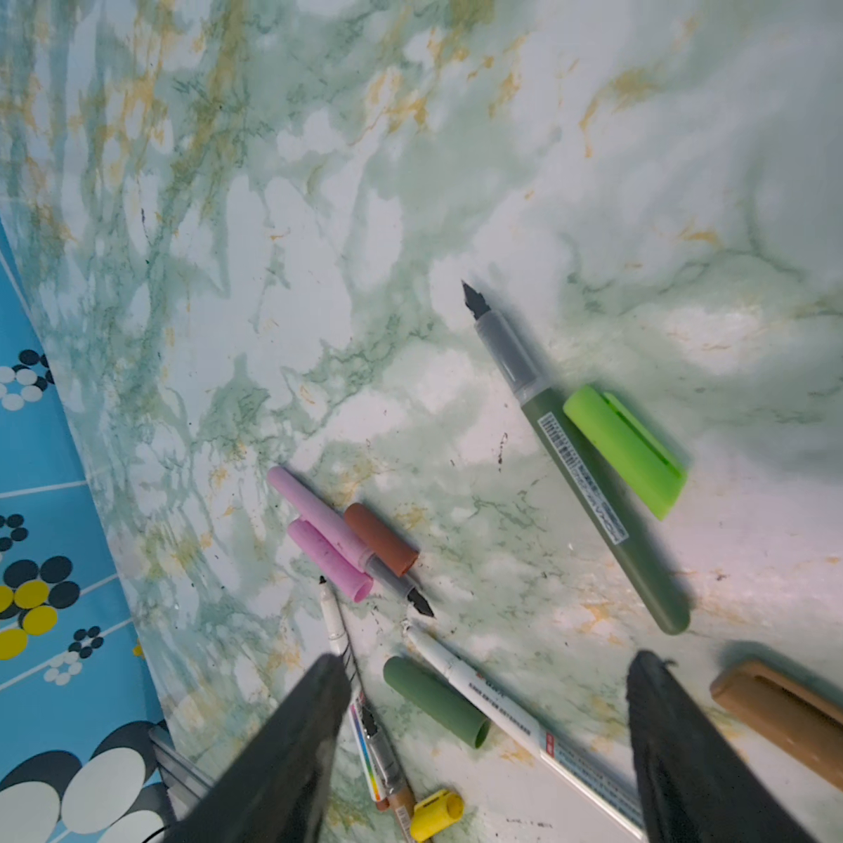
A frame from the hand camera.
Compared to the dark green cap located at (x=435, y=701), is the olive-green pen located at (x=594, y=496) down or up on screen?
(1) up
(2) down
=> (1)
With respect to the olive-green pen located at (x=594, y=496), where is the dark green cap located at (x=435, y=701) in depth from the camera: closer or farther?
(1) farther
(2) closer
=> (1)
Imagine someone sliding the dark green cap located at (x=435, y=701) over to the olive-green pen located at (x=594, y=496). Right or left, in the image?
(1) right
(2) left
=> (1)
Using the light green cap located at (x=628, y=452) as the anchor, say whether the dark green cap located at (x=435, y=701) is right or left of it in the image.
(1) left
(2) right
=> (1)
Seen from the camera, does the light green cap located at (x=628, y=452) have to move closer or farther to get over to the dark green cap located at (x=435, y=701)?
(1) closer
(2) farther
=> (2)
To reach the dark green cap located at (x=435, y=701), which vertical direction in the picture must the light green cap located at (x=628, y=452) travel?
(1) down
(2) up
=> (1)
